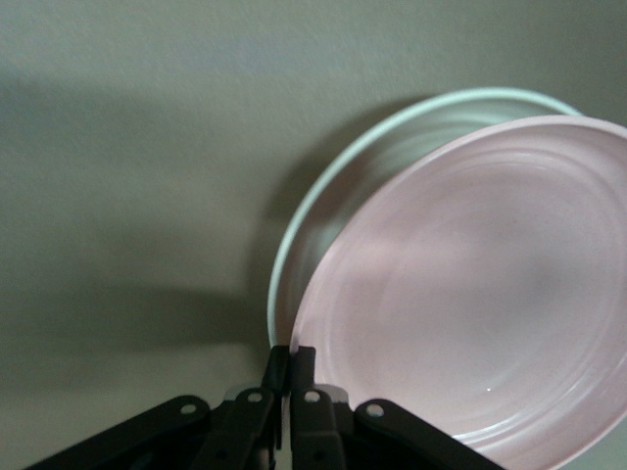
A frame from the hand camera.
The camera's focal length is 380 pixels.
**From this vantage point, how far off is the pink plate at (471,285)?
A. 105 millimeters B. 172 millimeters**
B. 172 millimeters

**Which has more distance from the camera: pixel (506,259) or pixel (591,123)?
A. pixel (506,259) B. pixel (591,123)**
A. pixel (506,259)

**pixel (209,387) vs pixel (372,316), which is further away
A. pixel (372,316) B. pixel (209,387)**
B. pixel (209,387)

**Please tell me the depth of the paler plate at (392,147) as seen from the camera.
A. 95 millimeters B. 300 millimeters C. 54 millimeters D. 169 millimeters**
D. 169 millimeters

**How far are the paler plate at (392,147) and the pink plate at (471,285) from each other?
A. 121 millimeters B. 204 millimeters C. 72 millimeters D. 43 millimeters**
C. 72 millimeters

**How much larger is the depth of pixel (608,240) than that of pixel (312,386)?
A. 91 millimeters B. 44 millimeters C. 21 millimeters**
B. 44 millimeters

